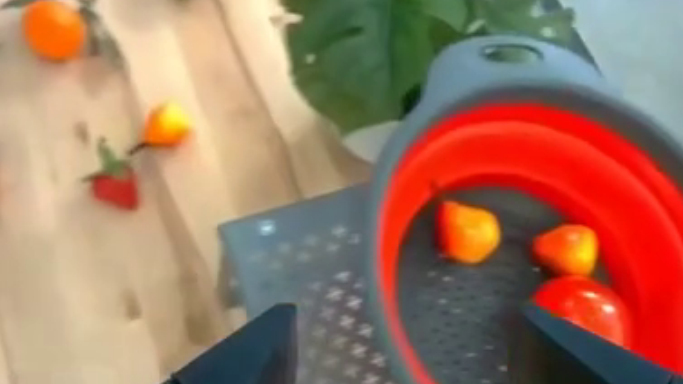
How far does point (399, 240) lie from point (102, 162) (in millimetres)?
260

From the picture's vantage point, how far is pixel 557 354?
3.23 inches

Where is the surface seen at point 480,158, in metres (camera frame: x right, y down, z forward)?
(0.075, -0.018, 0.317)

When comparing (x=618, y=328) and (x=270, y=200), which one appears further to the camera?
(x=270, y=200)

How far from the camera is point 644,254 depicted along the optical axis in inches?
12.35

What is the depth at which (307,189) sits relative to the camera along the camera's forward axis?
48.4 centimetres

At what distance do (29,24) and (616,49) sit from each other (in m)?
1.926

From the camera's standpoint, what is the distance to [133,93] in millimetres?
488

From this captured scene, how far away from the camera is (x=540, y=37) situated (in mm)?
355

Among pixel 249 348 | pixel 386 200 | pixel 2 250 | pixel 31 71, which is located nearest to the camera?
pixel 249 348

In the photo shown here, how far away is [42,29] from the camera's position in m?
0.462

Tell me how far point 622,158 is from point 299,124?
0.897 feet

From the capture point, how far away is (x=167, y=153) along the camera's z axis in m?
0.471

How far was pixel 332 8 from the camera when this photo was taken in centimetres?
33.1

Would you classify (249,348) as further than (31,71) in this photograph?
No

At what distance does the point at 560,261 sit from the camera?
0.319 meters

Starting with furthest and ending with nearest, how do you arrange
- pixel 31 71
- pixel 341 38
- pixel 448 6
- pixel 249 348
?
pixel 31 71 > pixel 341 38 > pixel 448 6 > pixel 249 348

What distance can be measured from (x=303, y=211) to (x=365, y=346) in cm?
8.1

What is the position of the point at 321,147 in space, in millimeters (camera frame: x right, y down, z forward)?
(-16, -37, 505)

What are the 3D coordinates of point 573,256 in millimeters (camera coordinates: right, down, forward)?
(126, 35, 316)

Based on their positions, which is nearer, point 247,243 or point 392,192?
point 392,192

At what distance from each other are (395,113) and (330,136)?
0.583 ft

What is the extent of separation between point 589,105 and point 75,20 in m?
0.382
